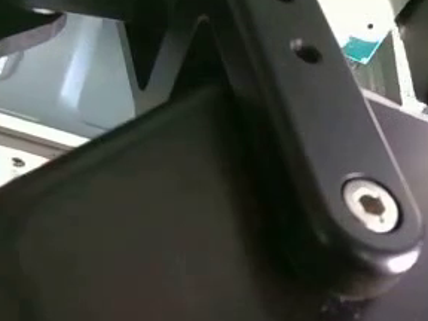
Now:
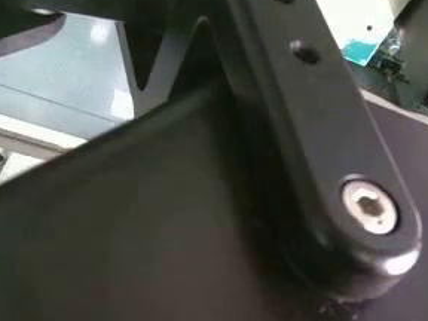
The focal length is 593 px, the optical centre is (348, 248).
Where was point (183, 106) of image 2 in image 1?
on the gripper
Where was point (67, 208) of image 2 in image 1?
on the gripper
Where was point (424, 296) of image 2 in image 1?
moved
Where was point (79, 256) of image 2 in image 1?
on the gripper
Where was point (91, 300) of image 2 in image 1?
on the gripper
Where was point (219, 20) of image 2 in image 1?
on the gripper
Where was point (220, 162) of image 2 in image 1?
on the gripper
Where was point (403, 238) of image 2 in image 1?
moved
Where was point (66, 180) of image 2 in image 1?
on the gripper
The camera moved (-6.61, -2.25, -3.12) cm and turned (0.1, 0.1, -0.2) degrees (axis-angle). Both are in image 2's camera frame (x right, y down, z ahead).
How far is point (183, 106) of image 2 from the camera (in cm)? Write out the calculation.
Same point in image 1: it moves with the camera, so can't triangulate
Depth by eye ≈ 8.1 cm
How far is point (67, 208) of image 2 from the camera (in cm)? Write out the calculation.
Same point in image 1: it moves with the camera, so can't triangulate
Depth by eye ≈ 6.5 cm
